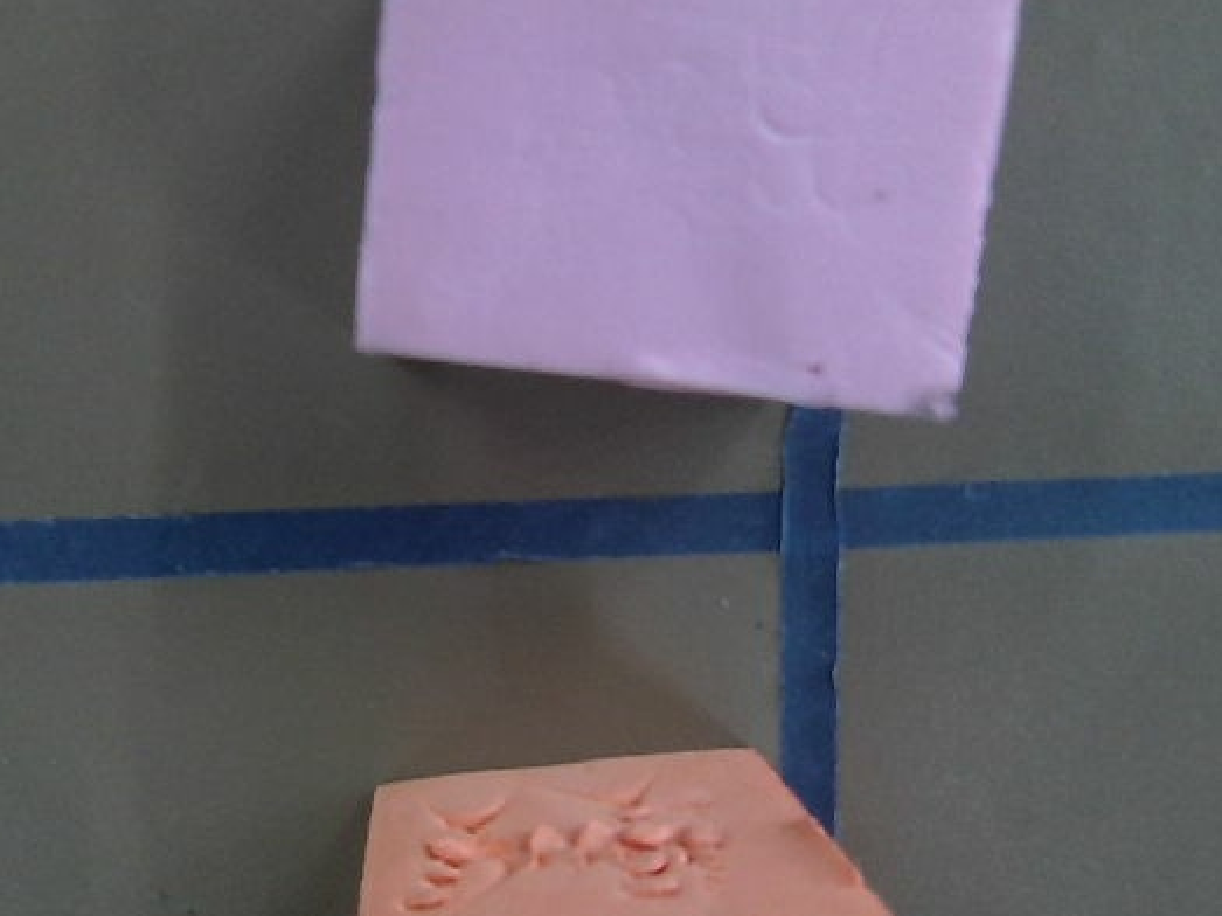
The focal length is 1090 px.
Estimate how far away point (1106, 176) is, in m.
0.17
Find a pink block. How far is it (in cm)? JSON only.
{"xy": [681, 164], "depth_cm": 10.5}
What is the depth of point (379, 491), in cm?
16.6
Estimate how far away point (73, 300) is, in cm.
15.9
